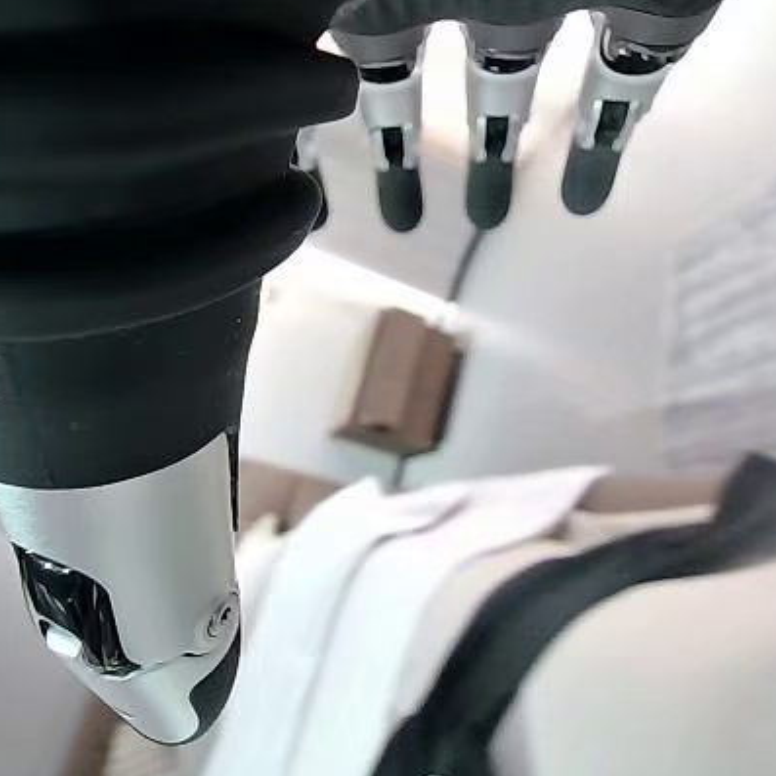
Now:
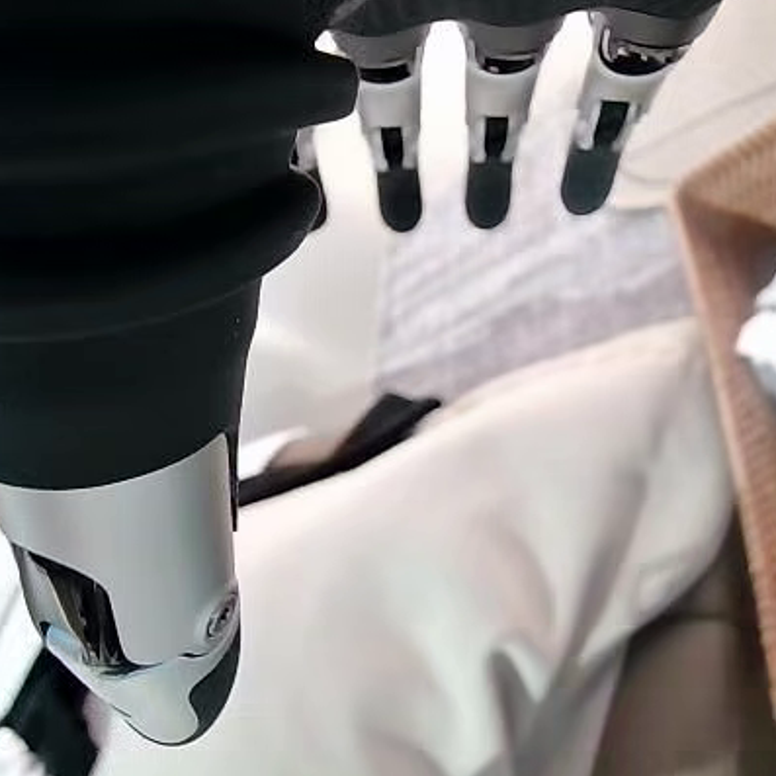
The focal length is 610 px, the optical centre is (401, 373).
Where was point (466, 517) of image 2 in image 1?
out of view
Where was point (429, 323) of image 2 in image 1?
[745, 349]
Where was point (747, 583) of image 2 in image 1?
out of view
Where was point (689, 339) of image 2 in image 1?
out of view
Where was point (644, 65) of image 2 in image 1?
on the gripper
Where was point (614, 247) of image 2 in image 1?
out of view
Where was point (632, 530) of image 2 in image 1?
out of view
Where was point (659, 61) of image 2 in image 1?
on the gripper
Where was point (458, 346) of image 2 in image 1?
out of view
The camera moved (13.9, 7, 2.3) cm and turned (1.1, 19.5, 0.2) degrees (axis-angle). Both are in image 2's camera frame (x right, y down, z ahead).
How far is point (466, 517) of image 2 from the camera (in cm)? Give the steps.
Match in image 1: out of view, so can't triangulate
Depth ~ 38.2 cm
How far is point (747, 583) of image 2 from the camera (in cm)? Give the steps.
Match in image 1: out of view, so can't triangulate
Depth ~ 36.3 cm
